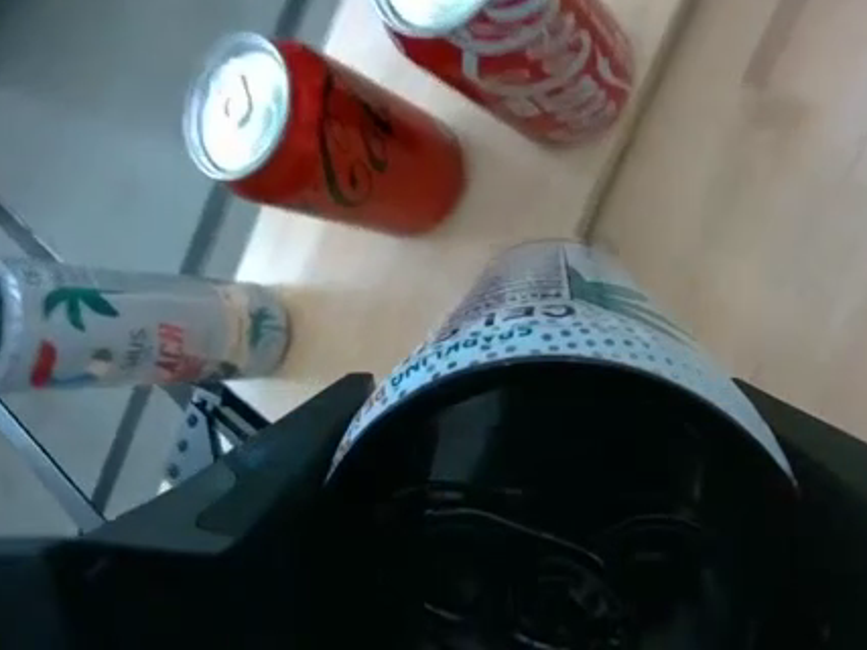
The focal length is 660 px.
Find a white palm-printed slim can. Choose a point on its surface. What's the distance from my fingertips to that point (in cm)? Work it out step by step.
Where the fingertips would meet: pixel (539, 405), depth ≈ 11.0 cm
White palm-printed slim can: pixel (41, 326), depth ≈ 26.1 cm
Ahead = object depth - fingertip depth = 26.1 - 11.0 = 15.1 cm
Right of the fingertips ≈ -18.5 cm
Down from the fingertips ≈ -0.5 cm
Total distance = √(ahead² + right² + down²) = √(15.1² + (-18.5)² + (-0.5)²) = 23.9 cm
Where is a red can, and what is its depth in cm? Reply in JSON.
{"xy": [313, 141], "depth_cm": 23.8}
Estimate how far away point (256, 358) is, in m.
0.36
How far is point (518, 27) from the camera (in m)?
0.20
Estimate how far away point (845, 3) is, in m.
0.30
